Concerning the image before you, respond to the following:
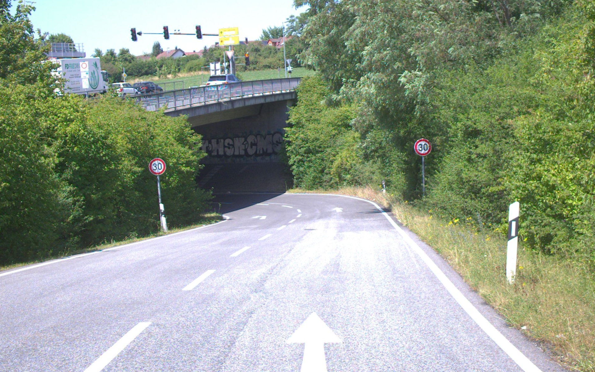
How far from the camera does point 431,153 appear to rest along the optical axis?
37406mm

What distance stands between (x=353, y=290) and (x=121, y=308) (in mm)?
3072

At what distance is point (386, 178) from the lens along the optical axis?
58352mm

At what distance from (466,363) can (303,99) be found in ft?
232

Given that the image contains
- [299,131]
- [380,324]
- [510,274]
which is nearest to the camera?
[380,324]

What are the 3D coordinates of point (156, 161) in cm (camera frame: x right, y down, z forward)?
(-523, -91, 3963)

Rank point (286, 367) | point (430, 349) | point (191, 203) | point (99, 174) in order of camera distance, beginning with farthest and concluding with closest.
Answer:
point (191, 203) > point (99, 174) > point (430, 349) > point (286, 367)

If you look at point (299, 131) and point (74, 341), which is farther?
point (299, 131)

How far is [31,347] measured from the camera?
9.49 metres

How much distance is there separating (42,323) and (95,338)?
1.41 metres

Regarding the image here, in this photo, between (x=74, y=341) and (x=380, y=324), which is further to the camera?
(x=380, y=324)

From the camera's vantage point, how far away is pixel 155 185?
38.6 meters

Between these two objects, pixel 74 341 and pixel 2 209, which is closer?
pixel 74 341

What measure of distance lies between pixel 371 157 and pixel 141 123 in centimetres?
1929

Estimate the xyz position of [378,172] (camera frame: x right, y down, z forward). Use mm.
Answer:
(4597, -790, 60856)

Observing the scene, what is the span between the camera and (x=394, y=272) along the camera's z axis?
15.7 metres

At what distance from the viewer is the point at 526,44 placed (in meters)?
26.1

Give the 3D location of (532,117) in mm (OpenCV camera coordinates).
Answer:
(4773, -1381, 21787)

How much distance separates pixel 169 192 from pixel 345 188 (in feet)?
85.0

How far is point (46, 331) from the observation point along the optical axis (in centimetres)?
1035

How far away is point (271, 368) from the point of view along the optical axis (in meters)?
8.34

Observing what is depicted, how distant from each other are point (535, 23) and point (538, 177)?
10130 mm

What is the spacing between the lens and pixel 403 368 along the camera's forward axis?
27.5 feet
